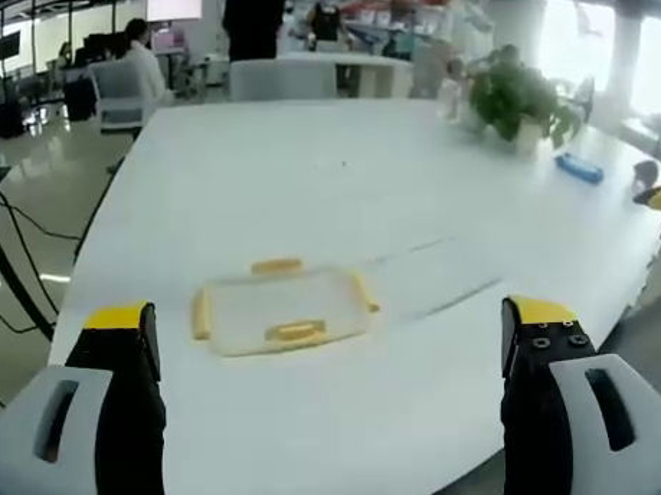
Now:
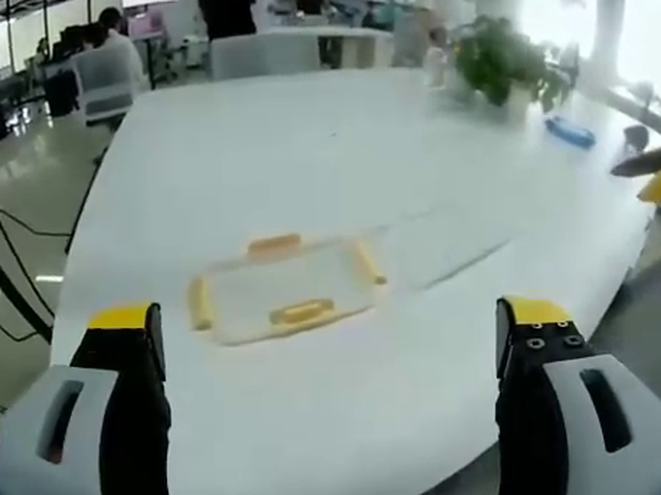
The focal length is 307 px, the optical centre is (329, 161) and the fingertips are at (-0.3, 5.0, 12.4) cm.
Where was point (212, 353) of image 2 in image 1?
[209, 362]
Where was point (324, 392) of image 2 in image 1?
[312, 408]
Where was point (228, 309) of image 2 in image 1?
[226, 322]
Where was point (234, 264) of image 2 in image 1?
[235, 280]
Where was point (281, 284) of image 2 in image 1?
[279, 303]
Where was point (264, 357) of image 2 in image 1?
[259, 371]
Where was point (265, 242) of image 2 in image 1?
[268, 263]
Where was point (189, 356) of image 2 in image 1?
[188, 364]
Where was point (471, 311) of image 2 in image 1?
[464, 341]
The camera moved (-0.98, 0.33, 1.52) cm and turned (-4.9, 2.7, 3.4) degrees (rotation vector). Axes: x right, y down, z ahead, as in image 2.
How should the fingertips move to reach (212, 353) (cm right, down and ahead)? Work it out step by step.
Same point in image 1: (209, 362)
Lens distortion: too large to triangulate
Depth by eye ≈ 22.8 cm
Right of the camera ≈ -10.8 cm
Down from the camera ≈ 17.8 cm
Offset = (right, down, depth) − fingertips = (-10.8, 17.8, 22.8) − (-0.3, 5.0, 12.4) = (-10.5, 12.8, 10.4) cm
If I closed now, would that point be between the fingertips? no
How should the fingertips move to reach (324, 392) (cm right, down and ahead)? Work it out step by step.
Same point in image 1: (312, 408)
Lens distortion: too large to triangulate
Depth by eye ≈ 20.5 cm
Right of the camera ≈ -0.4 cm
Down from the camera ≈ 19.6 cm
Offset = (right, down, depth) − fingertips = (-0.4, 19.6, 20.5) − (-0.3, 5.0, 12.4) = (-0.1, 14.6, 8.1) cm
If I closed now, would that point be between the fingertips? no
